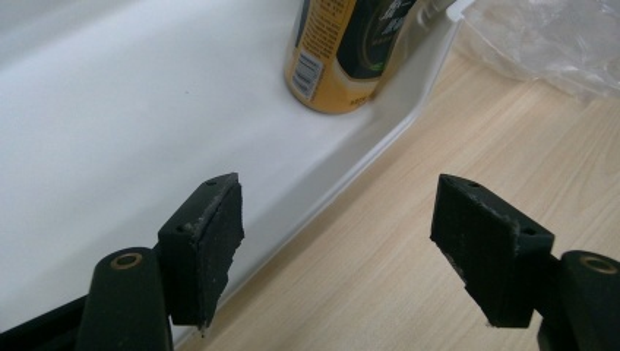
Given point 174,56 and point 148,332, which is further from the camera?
point 174,56

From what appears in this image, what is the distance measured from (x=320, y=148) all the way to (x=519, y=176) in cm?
13.5

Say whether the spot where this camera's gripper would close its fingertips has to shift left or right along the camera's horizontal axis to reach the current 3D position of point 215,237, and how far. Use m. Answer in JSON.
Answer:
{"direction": "left", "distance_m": 0.033}

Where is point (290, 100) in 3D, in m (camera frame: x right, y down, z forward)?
(-0.013, -0.048, 0.201)

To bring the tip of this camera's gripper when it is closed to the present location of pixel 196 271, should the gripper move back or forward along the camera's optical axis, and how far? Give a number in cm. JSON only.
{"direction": "back", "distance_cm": 4.5}

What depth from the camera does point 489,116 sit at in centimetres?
22.2

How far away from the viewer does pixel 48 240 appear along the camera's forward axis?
15.8 centimetres

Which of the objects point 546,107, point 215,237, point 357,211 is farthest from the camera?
point 546,107

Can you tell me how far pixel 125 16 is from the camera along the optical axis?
0.667ft

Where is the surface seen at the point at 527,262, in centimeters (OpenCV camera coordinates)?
(4.7, 1.9, 6.8)

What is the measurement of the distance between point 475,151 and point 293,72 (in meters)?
0.131

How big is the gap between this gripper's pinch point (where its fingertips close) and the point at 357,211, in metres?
0.077

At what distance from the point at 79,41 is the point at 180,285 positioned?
0.653 feet

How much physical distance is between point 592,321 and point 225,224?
0.076 meters

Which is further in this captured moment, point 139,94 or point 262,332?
point 139,94

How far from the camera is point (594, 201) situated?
213 mm

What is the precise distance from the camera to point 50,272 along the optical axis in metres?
0.155

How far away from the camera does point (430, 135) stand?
0.210 m

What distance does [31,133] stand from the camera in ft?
0.567

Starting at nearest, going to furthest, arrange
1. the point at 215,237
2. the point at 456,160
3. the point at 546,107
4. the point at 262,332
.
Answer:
the point at 215,237 → the point at 262,332 → the point at 456,160 → the point at 546,107

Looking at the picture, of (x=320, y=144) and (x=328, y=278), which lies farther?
(x=320, y=144)

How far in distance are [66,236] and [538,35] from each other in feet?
1.090

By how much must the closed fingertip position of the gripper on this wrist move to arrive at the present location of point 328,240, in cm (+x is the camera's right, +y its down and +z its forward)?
(0.1, 2.9, 6.5)

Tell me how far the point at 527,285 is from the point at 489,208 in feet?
0.060

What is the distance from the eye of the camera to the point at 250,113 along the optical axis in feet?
0.639

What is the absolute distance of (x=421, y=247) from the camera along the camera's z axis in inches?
7.31

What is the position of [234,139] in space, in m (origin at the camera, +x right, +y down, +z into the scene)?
(-0.045, -0.021, 0.188)
